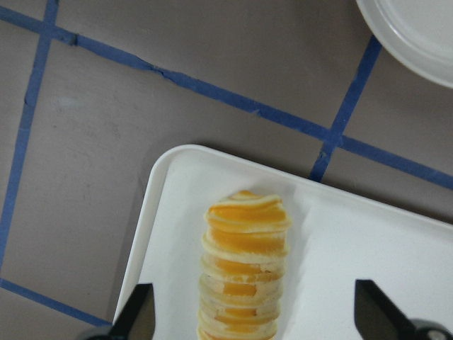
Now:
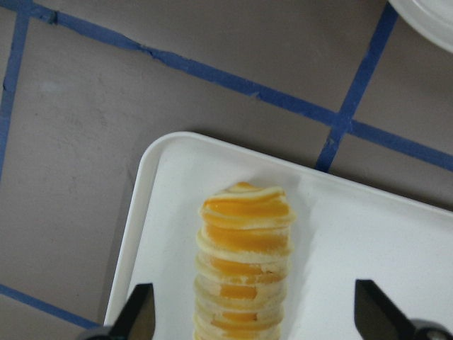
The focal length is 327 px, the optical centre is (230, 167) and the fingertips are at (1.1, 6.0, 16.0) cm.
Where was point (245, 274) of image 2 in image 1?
[246, 273]
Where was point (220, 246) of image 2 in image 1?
[224, 248]
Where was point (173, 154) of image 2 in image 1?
[181, 165]
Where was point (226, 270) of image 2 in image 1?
[229, 269]
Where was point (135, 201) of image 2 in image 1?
[145, 207]
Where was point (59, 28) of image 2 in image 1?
[79, 49]
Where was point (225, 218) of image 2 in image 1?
[228, 223]
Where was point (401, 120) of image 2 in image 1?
[385, 136]
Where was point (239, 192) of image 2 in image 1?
[241, 199]
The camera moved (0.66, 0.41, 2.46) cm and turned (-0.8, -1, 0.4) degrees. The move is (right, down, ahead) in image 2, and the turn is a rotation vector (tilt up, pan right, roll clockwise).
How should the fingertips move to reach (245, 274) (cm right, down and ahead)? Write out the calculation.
Match in image 1: (246, 273)
Lens distortion: small
With the camera's turn undone = (246, 273) rotated by (0.8, 1, -0.4) degrees = (252, 268)
Shift in x = 252 − 245 = 7 px, too small to triangulate
Depth ≈ 21.1 cm
Right of the camera = (x − centre x) × depth / focal length = (245 − 230) × 21.1 / 327 = 1.0 cm
Down from the camera = (y − centre y) × depth / focal length = (274 − 167) × 21.1 / 327 = 6.9 cm
From the fingertips = (right, down, depth) − fingertips = (1.0, 6.9, 21.1) − (1.1, 6.0, 16.0) = (-0.1, 0.9, 5.1) cm
Between the fingers? no
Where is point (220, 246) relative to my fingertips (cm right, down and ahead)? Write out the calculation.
Match in image 1: (224, 248)
Lens distortion: small
With the camera's turn undone = (224, 248) rotated by (0.8, 1, -0.4) degrees = (230, 243)
Shift in x = 230 − 220 = 10 px
Pixels from centre = 230 − 230 = 0 px
Depth = (focal length × move right − pixels from centre × move ahead) / shift = (327 × 0.66 − 0 × 2.46) / 10 = (215.82 − 0) / 10 = 215.82 / 10 = 21.6 cm
Right of the camera = (x − centre x) × depth / focal length = (220 − 230) × 21.6 / 327 = -0.7 cm
Down from the camera = (y − centre y) × depth / focal length = (246 − 167) × 21.6 / 327 = 5.2 cm
From the fingertips = (right, down, depth) − fingertips = (-0.7, 5.2, 21.6) − (1.1, 6.0, 16.0) = (-1.8, -0.8, 5.6) cm
Between the fingers? no
